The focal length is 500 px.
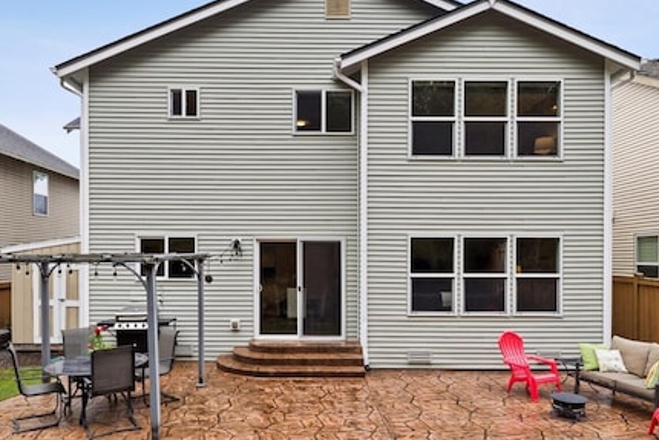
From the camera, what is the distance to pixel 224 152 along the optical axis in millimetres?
10693

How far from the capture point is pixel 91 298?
35.5ft

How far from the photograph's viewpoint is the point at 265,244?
10.9m

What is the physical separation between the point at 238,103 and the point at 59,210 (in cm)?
1252

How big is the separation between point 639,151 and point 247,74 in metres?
10.5

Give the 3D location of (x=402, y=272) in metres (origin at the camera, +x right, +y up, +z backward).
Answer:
(1.47, -1.03, -10.01)

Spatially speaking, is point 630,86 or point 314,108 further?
point 630,86

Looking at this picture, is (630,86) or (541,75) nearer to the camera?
(541,75)

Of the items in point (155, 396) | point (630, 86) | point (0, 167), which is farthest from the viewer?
point (0, 167)

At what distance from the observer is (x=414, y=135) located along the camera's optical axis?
396 inches

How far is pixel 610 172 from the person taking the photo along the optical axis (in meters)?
9.91

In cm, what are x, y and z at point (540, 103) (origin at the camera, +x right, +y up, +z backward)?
(431, 239, -1004)

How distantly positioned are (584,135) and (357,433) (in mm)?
7317

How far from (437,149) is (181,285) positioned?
6.15 metres

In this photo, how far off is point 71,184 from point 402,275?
16.4m

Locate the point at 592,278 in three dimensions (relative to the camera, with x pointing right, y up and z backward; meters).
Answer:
(5.29, -1.16, -10.00)

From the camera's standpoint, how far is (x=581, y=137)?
391 inches

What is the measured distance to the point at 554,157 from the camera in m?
9.98

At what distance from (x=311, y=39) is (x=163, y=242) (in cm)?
551

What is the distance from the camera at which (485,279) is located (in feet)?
33.0

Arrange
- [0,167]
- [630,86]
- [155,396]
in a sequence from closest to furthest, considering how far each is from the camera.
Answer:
[155,396] → [630,86] → [0,167]

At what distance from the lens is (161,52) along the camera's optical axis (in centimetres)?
1070

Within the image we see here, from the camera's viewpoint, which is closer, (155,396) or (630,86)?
(155,396)
